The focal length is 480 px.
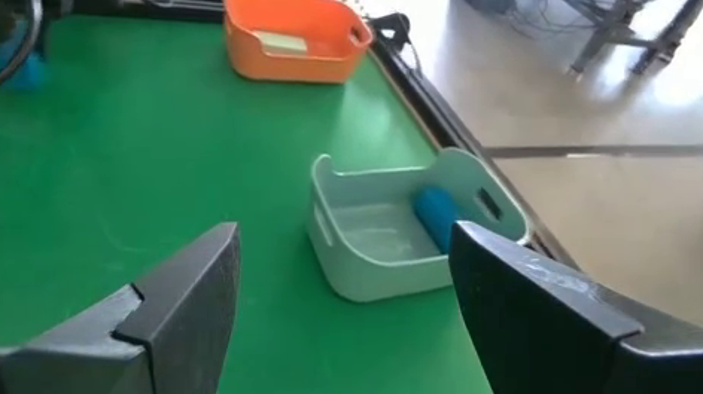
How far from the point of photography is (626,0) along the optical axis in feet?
9.296

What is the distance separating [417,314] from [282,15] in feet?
1.224

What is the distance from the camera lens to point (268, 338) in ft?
0.998

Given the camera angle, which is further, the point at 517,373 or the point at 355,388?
the point at 355,388

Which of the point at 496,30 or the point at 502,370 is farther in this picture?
the point at 496,30

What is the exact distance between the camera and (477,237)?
9.7 cm

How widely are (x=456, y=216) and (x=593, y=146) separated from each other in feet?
7.472

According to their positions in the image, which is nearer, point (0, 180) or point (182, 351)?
point (182, 351)

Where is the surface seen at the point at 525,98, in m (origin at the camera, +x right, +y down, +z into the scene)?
(0.895, -0.515, 2.566)

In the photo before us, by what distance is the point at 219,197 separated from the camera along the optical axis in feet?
1.222

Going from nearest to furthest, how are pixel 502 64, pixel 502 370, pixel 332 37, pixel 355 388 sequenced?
pixel 502 370, pixel 355 388, pixel 332 37, pixel 502 64

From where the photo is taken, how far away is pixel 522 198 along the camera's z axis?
1.939 metres

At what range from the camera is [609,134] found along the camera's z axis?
8.297 ft

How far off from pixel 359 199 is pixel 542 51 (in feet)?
10.208

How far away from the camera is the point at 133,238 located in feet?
1.059

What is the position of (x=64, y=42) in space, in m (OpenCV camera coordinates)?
(-0.288, -0.155, 0.452)

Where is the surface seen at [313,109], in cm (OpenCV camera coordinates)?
(-4.0, -9.1, 49.4)

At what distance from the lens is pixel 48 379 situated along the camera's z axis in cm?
3.9

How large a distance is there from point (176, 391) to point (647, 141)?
2.962 metres

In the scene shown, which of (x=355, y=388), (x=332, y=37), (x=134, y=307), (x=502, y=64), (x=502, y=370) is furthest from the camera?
(x=502, y=64)

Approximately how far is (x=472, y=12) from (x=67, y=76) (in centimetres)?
327.5

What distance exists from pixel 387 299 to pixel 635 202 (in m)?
2.138

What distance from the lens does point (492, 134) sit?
221.6cm
